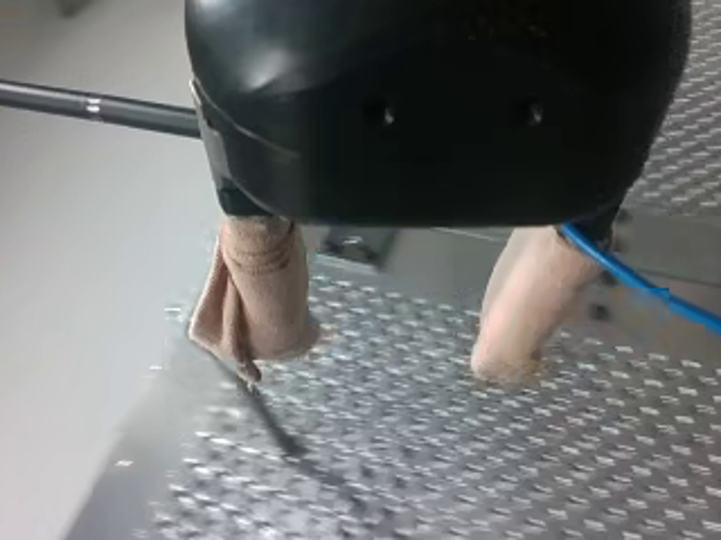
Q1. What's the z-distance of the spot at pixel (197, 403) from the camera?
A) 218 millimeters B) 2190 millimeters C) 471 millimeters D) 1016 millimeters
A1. C

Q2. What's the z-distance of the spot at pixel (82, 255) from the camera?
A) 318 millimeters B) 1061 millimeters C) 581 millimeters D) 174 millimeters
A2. C

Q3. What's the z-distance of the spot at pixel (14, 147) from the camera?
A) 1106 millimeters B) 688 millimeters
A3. B

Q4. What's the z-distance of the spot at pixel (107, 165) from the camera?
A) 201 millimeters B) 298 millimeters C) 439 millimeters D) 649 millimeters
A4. D

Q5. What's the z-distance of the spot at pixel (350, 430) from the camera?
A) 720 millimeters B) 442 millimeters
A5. B

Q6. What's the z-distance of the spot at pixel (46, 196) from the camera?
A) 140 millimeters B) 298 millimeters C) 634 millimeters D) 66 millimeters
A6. C

